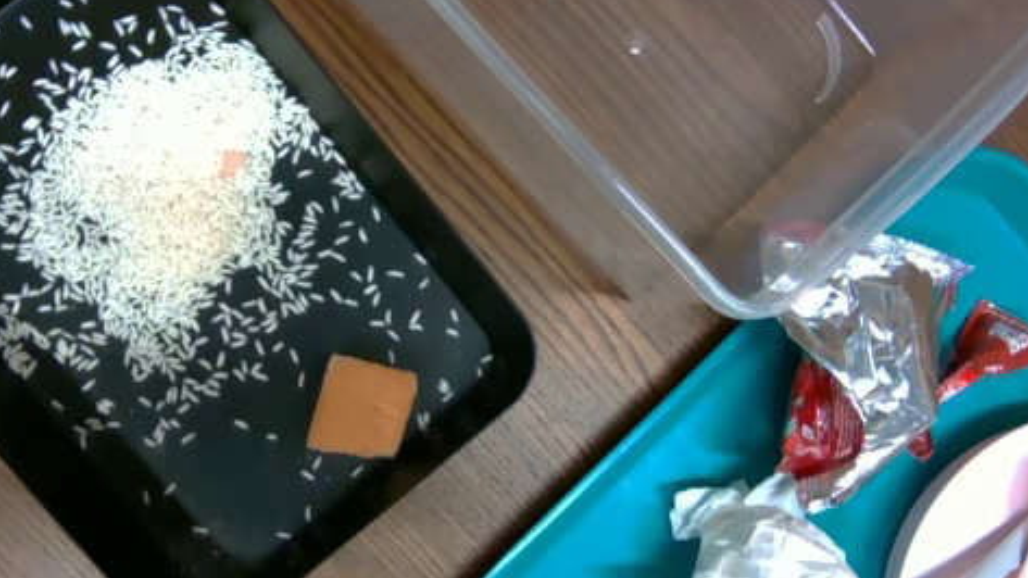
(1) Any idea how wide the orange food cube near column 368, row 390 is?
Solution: Roughly 3.7 centimeters
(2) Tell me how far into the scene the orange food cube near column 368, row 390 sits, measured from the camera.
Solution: Roughly 28.5 centimeters
